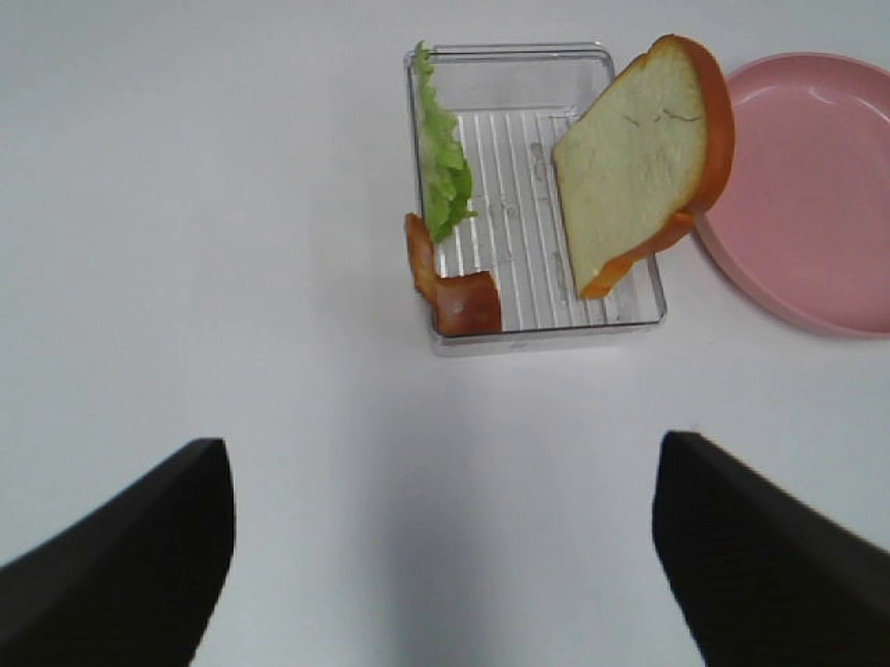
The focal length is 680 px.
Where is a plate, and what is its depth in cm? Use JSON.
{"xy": [796, 229], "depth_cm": 46.4}
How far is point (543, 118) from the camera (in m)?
0.484
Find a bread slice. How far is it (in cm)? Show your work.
Position in the image: (644, 163)
Opposite edges: (569, 246), (723, 78)
Apparent span = √((723 - 569)² + (246 - 78)²) = 228 px
Physical span ≈ 13.5 cm
Depth = focal length · physical span / apparent span = 680 · 13.5 / 228 = 40.3 cm
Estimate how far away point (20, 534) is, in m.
0.352
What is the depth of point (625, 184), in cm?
38.4
